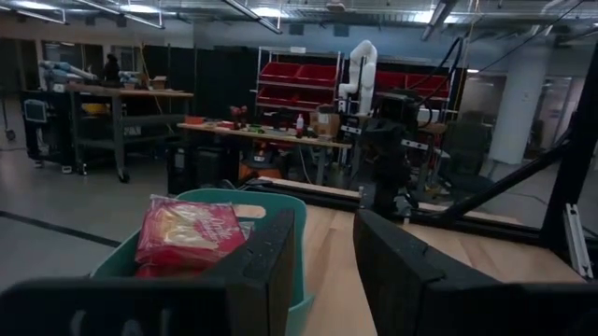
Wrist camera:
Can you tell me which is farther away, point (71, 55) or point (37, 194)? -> Point (71, 55).
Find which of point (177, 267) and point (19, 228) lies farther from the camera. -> Point (19, 228).
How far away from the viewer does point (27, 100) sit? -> 2.95 m.
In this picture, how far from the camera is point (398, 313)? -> 0.07 m.
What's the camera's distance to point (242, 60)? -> 3.81 m.
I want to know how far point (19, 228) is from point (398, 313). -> 2.81 m.
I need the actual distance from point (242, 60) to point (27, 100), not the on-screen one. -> 2.25 m.
